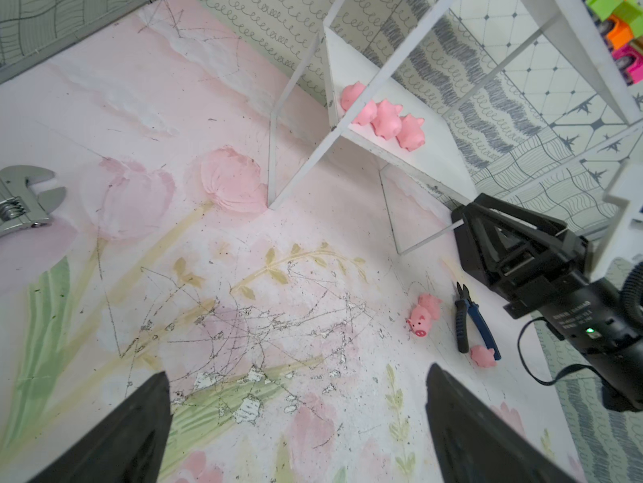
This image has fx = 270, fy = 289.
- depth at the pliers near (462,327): 541 mm.
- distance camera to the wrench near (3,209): 204 mm.
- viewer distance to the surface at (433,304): 499 mm.
